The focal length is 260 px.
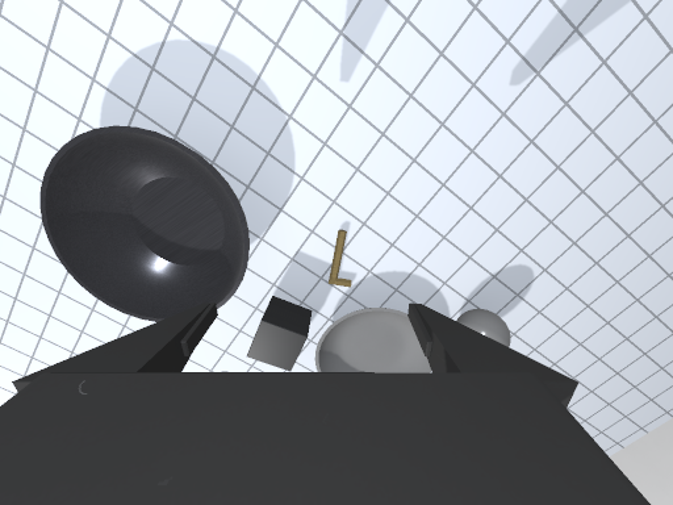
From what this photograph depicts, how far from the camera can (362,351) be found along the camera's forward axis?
0.238 metres

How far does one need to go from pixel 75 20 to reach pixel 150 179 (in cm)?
9.6

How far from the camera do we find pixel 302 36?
0.161 m

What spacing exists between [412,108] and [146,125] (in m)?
0.178

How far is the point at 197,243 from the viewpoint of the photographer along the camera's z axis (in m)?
0.203

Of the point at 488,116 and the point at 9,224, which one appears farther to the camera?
the point at 9,224

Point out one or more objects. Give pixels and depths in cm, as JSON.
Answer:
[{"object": "cube", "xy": [280, 334], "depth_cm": 19.3}, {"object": "bowl", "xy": [143, 222], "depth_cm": 19.7}, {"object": "hex key", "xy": [338, 261], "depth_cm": 20.5}, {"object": "ball", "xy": [487, 325], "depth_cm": 19.6}]

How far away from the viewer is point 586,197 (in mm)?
194

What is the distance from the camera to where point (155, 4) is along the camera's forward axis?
0.512 ft

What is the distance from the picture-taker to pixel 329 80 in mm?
169

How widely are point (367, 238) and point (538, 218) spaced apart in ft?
0.424

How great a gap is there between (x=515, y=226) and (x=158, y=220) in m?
0.270

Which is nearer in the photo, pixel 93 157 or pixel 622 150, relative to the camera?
pixel 93 157

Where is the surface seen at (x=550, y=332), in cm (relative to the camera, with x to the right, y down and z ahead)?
(19.0, 7.1, 23.4)

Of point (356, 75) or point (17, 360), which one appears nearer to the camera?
point (356, 75)

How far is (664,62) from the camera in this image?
16.5cm

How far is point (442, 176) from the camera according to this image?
189mm

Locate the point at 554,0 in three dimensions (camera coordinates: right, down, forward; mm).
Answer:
(127, -147, 155)
